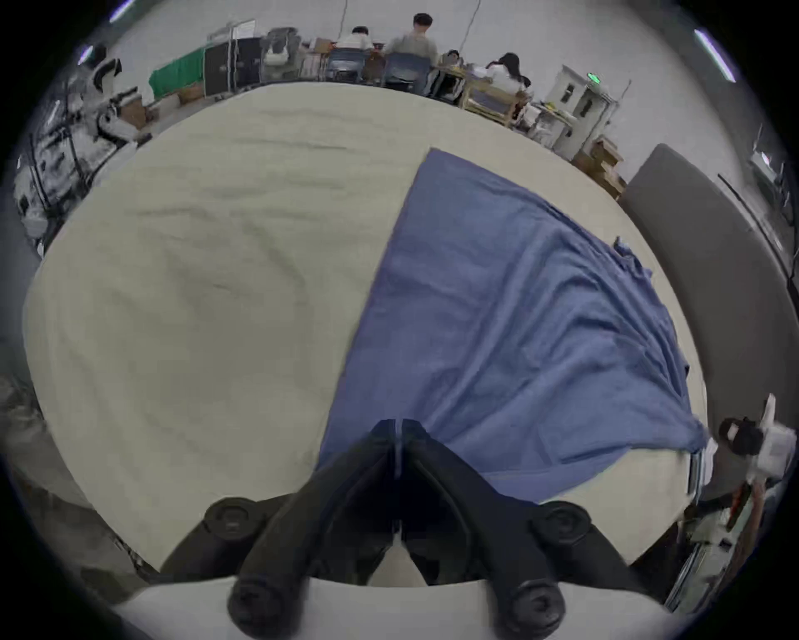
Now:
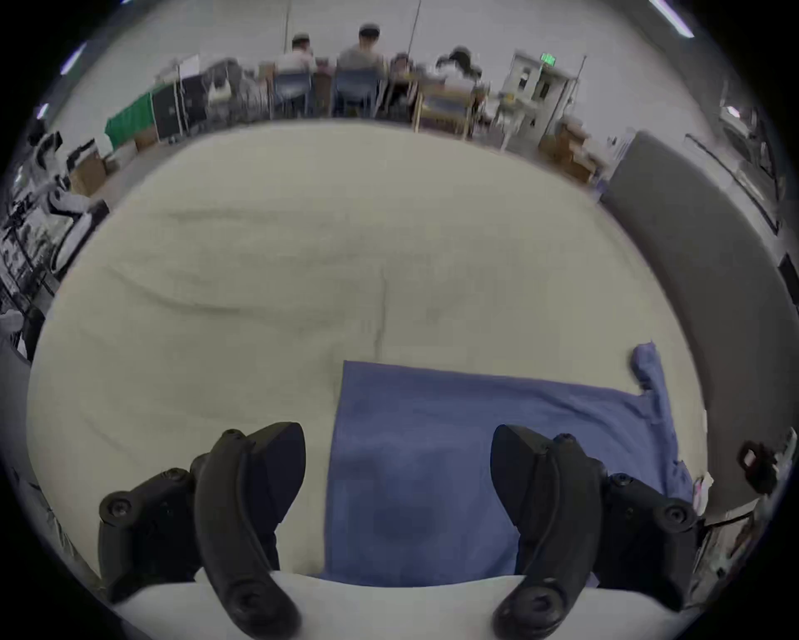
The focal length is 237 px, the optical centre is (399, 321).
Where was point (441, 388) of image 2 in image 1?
[486, 204]
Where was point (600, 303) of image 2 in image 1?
[600, 234]
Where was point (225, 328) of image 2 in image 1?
[336, 153]
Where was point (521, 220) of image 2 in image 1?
[540, 174]
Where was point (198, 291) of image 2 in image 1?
[310, 140]
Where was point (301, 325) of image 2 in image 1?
[393, 161]
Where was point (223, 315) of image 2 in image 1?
[334, 149]
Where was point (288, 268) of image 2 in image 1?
[382, 143]
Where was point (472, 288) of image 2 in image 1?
[503, 182]
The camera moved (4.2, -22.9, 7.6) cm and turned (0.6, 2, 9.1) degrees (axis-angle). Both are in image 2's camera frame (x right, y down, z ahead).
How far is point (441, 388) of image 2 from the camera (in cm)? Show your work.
In image 1: (486, 204)
Lens distortion: too large to triangulate
Depth ≈ 20.7 cm
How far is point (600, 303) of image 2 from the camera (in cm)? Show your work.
In image 1: (600, 234)
Lens distortion: too large to triangulate
Depth ≈ 32.6 cm
